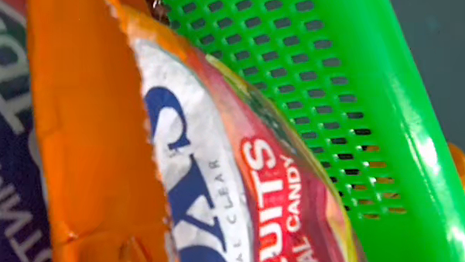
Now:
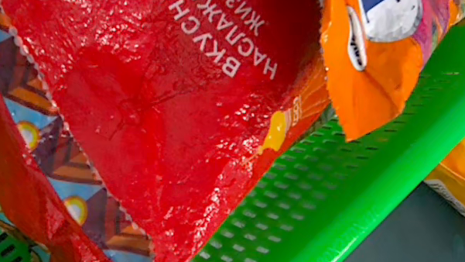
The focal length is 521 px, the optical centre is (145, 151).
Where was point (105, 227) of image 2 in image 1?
out of view
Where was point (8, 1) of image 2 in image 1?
out of view
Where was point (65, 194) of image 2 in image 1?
out of view
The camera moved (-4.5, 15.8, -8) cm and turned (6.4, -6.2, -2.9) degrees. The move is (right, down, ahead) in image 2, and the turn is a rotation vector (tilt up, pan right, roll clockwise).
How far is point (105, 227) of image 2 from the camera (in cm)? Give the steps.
In image 1: out of view, so can't triangulate
Depth by eye: about 15.7 cm
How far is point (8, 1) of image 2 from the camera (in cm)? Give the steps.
In image 1: out of view, so can't triangulate
Depth by eye: about 15.2 cm
